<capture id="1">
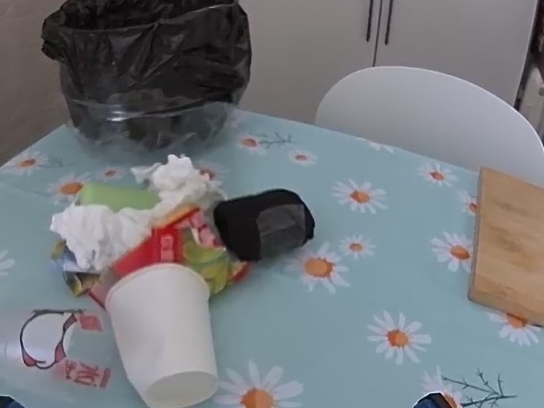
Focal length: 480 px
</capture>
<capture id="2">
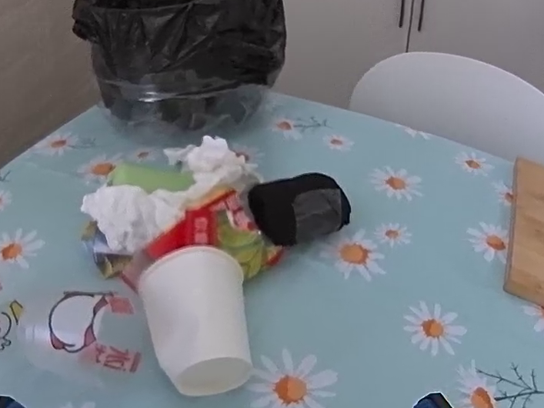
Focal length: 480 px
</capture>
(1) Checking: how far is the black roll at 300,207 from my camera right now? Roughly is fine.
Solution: 40 cm.
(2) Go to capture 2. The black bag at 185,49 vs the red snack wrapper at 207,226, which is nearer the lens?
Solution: The red snack wrapper.
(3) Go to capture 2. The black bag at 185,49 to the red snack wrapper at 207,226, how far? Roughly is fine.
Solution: 21 cm.
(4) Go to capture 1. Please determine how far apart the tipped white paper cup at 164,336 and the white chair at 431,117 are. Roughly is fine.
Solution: 58 cm.
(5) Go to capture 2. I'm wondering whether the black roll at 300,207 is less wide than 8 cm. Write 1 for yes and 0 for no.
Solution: 1
